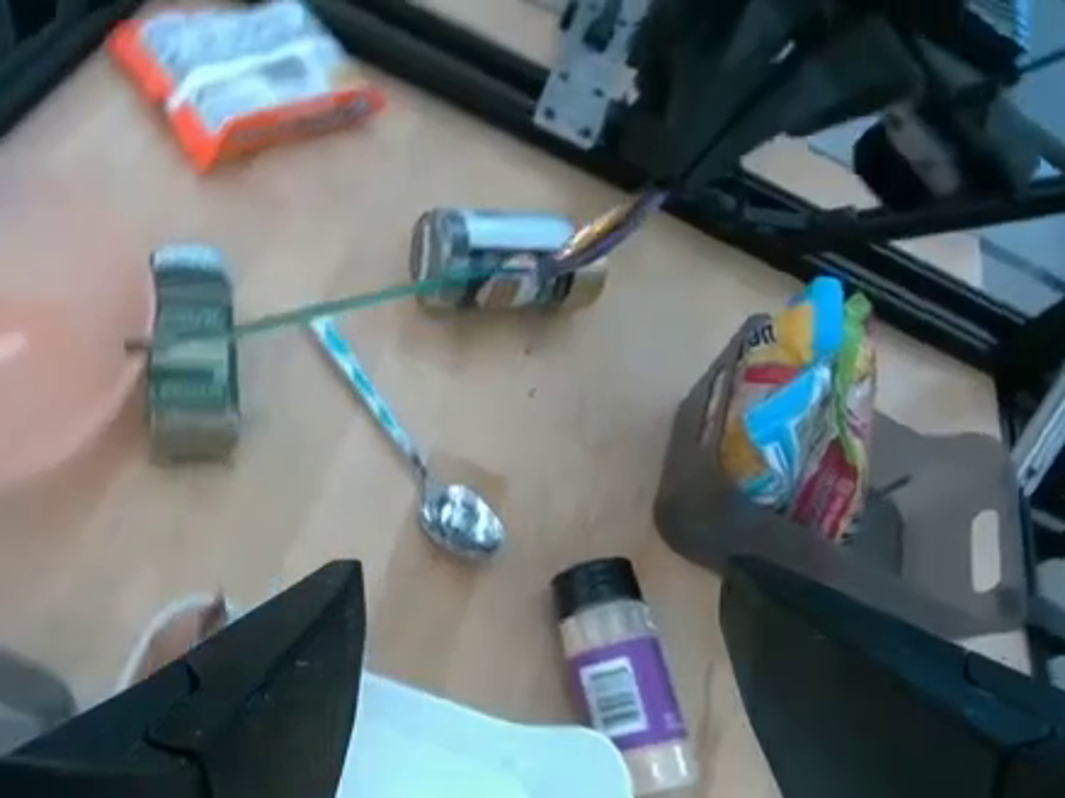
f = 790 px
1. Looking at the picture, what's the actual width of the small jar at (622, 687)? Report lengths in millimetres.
It measures about 44 mm.
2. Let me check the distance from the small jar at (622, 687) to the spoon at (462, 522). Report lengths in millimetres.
Somewhere around 113 mm.
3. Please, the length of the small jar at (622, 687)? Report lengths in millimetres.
109 mm end to end.
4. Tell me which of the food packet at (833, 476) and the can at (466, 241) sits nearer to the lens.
The food packet is in front.
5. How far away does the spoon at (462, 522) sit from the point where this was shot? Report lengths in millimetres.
Estimated at 408 mm.
